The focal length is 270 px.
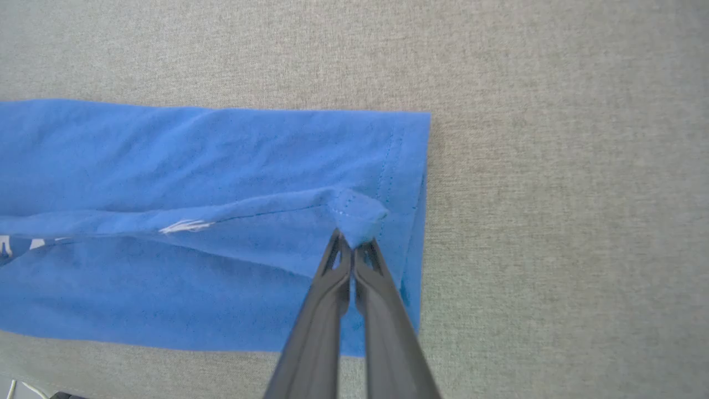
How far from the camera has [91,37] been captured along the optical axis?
202 mm

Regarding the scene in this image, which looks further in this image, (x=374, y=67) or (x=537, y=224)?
(x=374, y=67)

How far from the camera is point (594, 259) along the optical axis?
0.417ft

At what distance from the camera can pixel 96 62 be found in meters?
0.194

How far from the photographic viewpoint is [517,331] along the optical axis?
0.434ft

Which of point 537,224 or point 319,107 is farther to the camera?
point 319,107

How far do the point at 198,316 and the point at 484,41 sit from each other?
0.219 m

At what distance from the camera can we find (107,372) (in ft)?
0.589

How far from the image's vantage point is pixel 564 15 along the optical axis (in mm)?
143

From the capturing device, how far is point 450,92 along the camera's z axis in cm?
14.4

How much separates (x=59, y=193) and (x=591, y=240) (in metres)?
0.311

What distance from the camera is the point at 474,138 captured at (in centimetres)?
14.0

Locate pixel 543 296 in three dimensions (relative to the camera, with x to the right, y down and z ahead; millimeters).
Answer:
(93, 48, 130)

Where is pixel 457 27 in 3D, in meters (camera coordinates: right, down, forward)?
(0.058, -0.094, 0.150)

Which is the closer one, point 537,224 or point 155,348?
point 537,224

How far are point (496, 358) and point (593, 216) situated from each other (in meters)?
0.084

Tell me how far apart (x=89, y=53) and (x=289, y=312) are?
0.804ft

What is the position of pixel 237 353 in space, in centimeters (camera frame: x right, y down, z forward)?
(-6.8, 9.2, 15.9)

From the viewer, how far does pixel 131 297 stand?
155 millimetres

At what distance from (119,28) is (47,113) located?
80 mm

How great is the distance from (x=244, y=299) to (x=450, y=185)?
0.123 m
